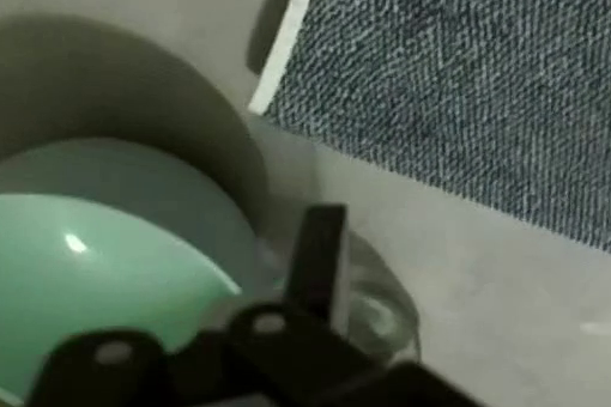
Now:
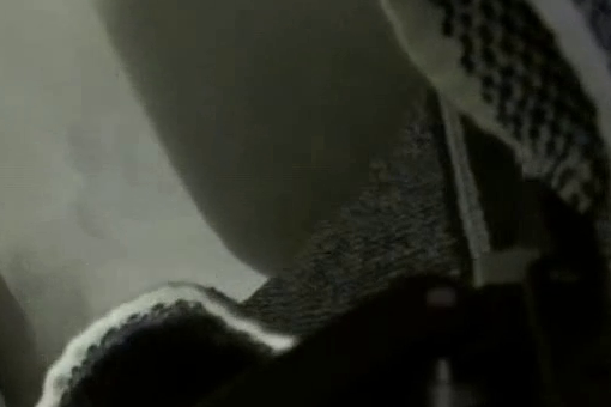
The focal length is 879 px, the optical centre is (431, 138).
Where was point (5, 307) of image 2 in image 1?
[241, 143]
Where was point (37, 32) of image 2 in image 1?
out of view
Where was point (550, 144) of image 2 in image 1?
moved
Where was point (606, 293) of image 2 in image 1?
on the gripper
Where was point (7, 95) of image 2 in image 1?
out of view
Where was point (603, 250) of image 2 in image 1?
on the gripper
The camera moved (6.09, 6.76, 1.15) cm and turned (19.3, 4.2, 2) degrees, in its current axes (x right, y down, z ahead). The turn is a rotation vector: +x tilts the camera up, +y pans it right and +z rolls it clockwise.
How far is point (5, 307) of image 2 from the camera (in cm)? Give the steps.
Same point in image 1: (241, 143)
Lens distortion: small
Corrected for the turn = (241, 143) rotated by (-19.3, -4.2, -2) degrees = (163, 463)
Shift in x = 163 − 5 = 158 px
Pixels from centre = 163 − 431 = -268 px
Depth = (focal length × move right − pixels from centre × move ahead) / shift = (879 × 6.09 − (-268) × 1.15) / 158 = (5353.11 − (-308.2)) / 158 = 5661.31 / 158 = 35.8 cm
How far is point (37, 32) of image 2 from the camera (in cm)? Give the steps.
Same point in image 1: out of view, so can't triangulate
Depth ≈ 31.6 cm
